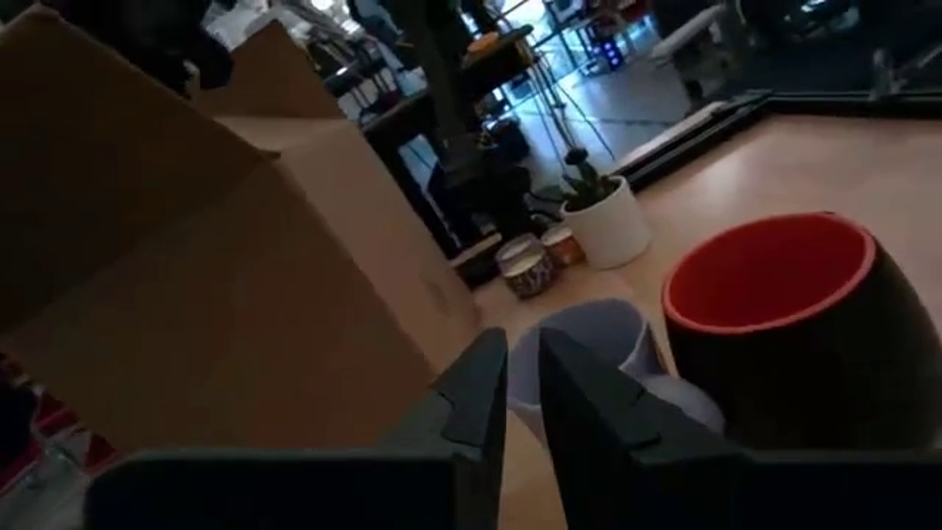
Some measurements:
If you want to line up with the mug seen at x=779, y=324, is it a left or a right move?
right
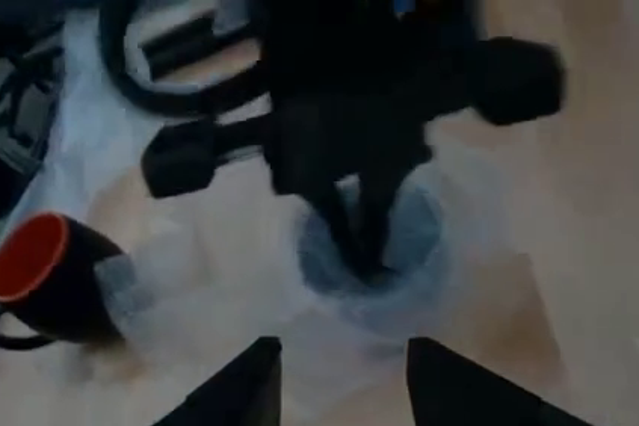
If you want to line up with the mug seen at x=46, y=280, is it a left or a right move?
left
